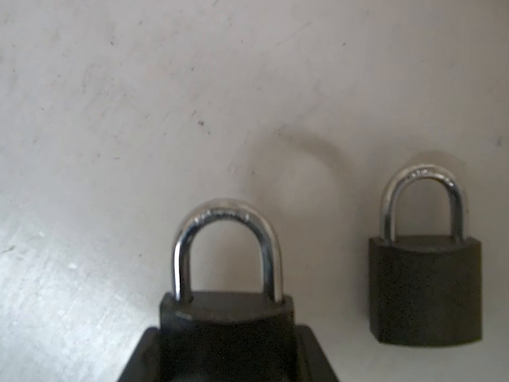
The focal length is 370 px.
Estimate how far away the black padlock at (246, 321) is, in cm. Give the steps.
Actual size ≈ 3.1 cm
Opposite edges: (160, 321), (294, 321)
Size in pixels = 294 − 160 = 134 px
Distance = focal length × actual size / size in pixels = 370 × 3.1 / 134 = 8.6 cm
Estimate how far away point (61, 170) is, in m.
0.118
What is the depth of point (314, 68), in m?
0.120
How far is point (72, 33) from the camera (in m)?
0.117
